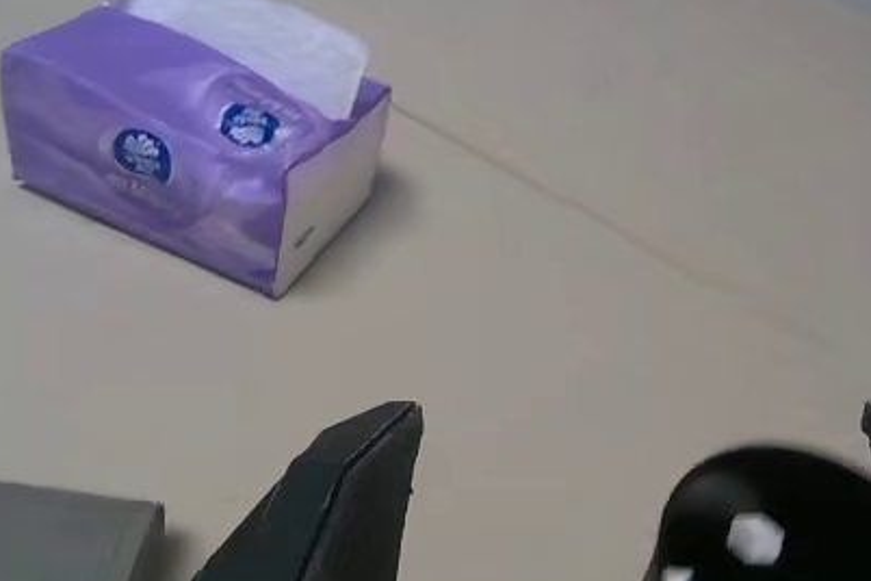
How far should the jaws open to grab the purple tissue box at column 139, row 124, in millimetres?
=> 81 mm
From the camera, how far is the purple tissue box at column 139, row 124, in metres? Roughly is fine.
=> 0.31 m
